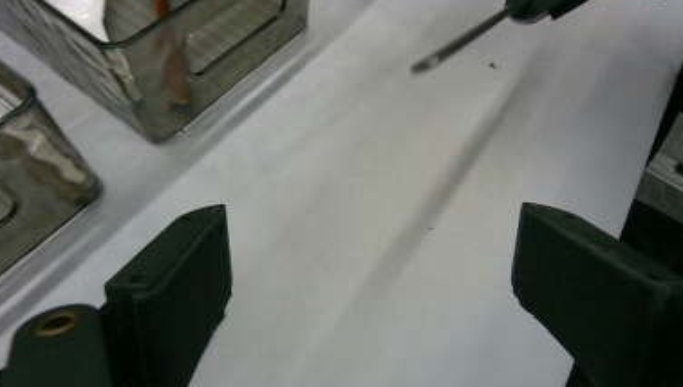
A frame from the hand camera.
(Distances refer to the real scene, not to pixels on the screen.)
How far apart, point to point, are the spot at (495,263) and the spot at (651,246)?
~6.0 inches

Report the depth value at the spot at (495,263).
I'd estimate 9.0 inches.

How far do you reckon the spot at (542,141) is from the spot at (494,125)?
Roughly 1.4 inches.

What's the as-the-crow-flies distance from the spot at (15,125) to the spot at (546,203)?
Close to 11.1 inches.

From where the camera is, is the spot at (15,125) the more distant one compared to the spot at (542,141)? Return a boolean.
False

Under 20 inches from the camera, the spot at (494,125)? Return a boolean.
True

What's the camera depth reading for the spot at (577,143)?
11.1 inches or so.

